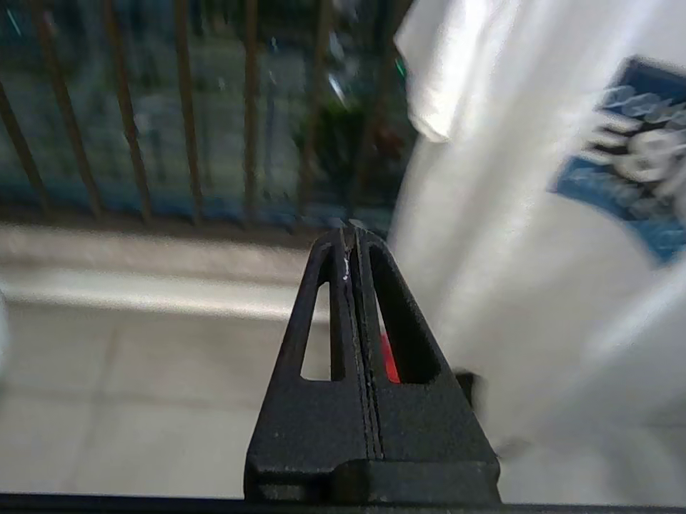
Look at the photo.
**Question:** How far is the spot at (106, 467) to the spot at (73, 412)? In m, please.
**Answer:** Looks like 0.189 m.

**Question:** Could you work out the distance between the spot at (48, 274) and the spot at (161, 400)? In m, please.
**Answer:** About 0.512 m apart.

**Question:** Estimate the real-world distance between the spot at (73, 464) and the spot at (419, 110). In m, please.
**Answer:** About 1.214 m.

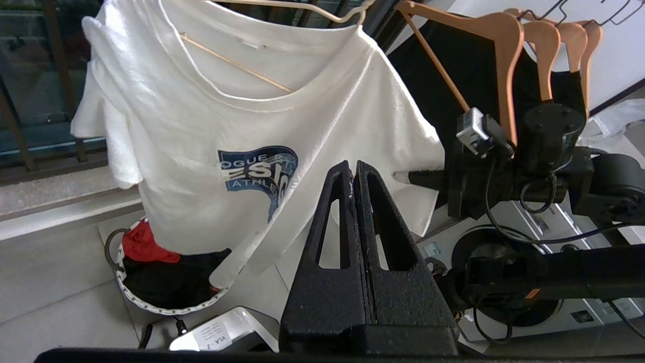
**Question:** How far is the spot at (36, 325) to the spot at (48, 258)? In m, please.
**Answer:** Looks like 0.235 m.

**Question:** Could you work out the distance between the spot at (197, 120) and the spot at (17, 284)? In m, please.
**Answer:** About 1.223 m apart.

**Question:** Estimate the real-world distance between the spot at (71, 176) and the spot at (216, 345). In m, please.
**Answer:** About 0.765 m.

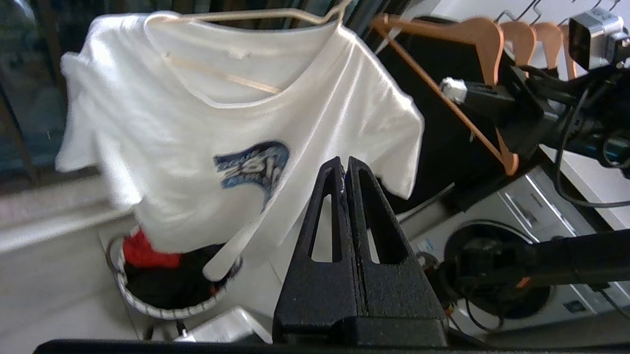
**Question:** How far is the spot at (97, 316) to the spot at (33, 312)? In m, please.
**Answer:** Looks like 0.198 m.

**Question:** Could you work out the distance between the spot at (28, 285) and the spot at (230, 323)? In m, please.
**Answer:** About 0.759 m apart.

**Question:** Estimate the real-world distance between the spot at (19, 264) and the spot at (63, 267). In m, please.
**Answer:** About 0.138 m.

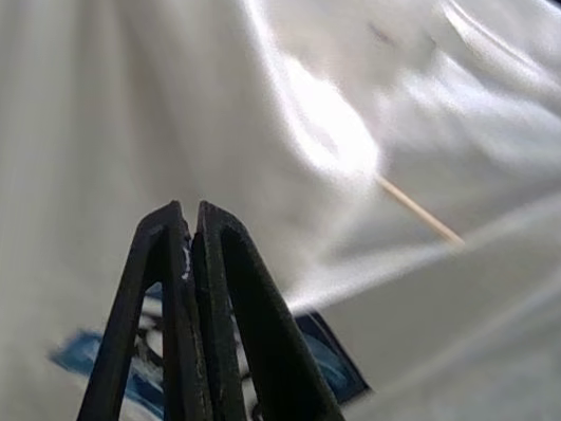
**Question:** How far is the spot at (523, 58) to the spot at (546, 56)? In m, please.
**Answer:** Looks like 0.008 m.

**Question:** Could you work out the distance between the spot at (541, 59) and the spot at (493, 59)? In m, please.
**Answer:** About 0.016 m apart.

